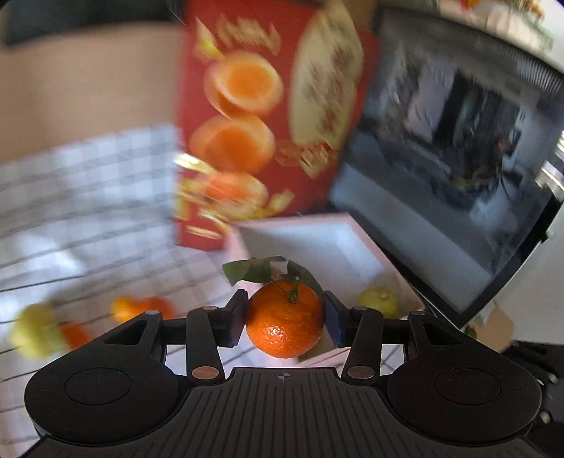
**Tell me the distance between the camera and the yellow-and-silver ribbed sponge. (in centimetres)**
not visible

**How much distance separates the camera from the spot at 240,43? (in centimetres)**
22.3

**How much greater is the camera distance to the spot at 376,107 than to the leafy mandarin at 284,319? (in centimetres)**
31.1

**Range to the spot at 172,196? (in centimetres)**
37.8

